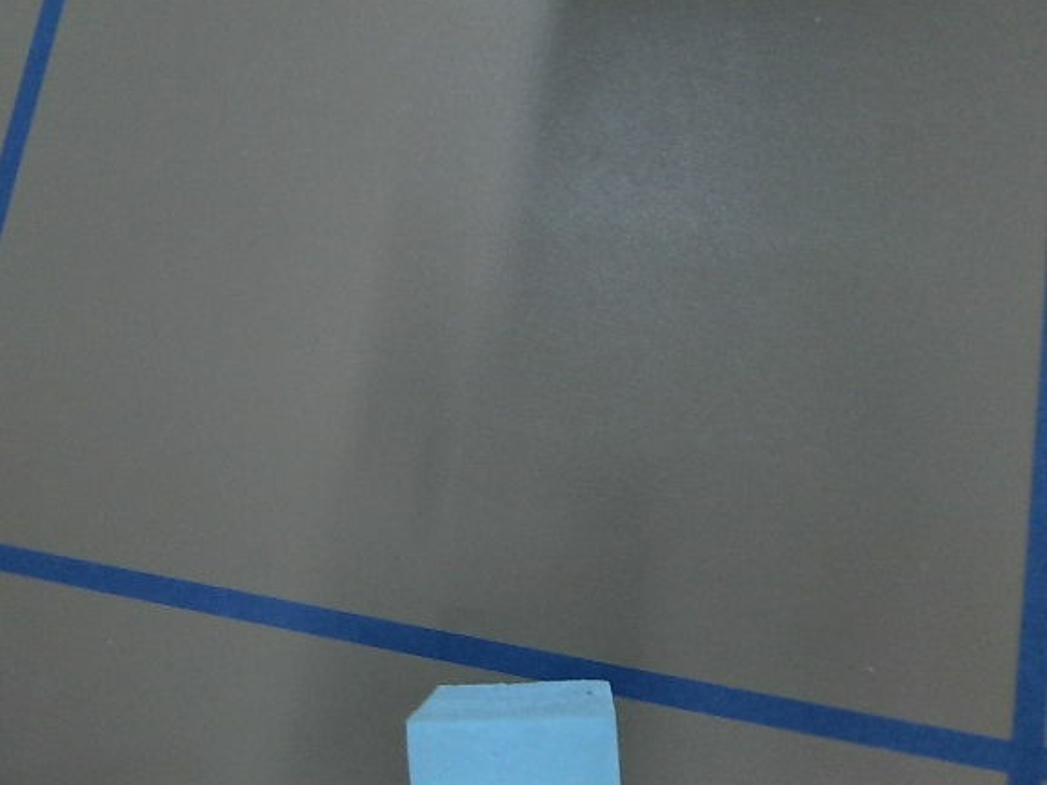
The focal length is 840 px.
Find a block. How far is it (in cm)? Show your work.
Pixel: (511, 760)
Edge pixels: (409, 764), (617, 764)
Apparent span = 617 - 409 = 208 px
Actual span ~ 5.7 cm
Depth = focal length * actual span / apparent span = 840 * 5.7 / 208 = 23.0 cm
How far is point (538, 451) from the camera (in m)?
0.30
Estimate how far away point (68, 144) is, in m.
0.34
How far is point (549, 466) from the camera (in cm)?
29.6
